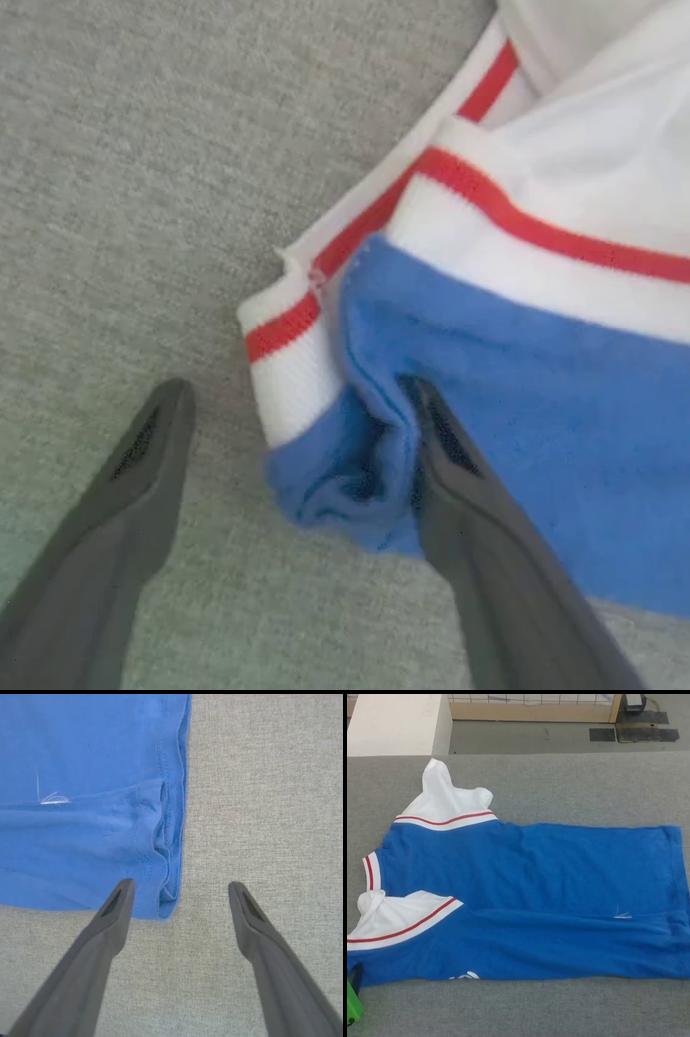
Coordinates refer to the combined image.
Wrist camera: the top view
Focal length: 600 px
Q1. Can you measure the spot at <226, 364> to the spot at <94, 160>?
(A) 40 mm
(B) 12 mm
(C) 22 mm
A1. A

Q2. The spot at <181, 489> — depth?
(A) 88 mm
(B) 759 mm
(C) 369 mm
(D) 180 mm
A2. A

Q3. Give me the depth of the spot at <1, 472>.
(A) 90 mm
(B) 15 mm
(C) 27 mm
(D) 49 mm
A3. A

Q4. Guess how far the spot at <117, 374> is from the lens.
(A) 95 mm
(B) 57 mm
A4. A

